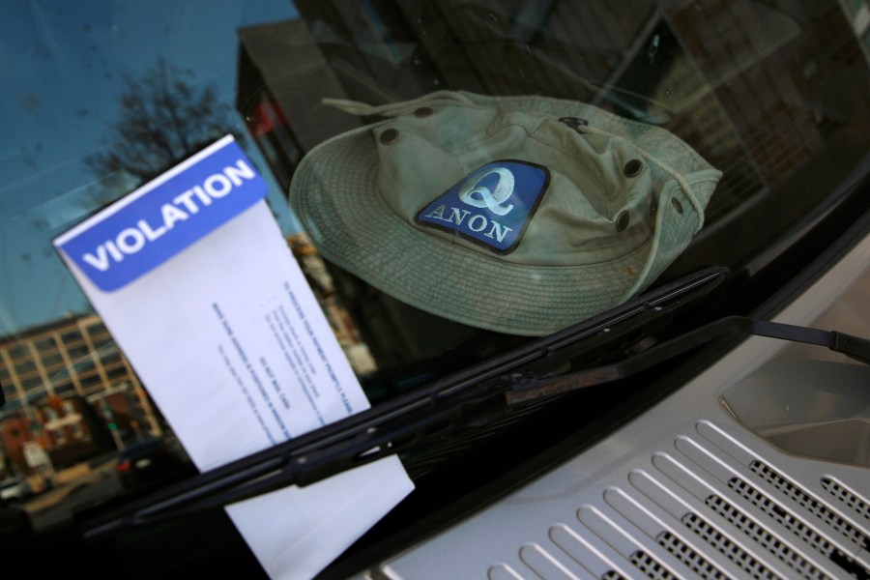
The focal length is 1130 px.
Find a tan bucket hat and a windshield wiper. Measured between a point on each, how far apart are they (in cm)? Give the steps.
Tan bucket hat: pixel (502, 207), depth ≈ 84.6 cm
Windshield wiper: pixel (406, 413), depth ≈ 71.2 cm
Difference in the image plane ≈ 15.5 cm
Depth difference = 84.6 - 71.2 = 13.4 cm
Straight-line distance = √(difference in the image plane² + depth difference²) = √(15.5² + 13.4²) = 20.5 cm
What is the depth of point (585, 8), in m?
0.948
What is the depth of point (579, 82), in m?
0.968
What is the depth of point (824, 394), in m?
0.827
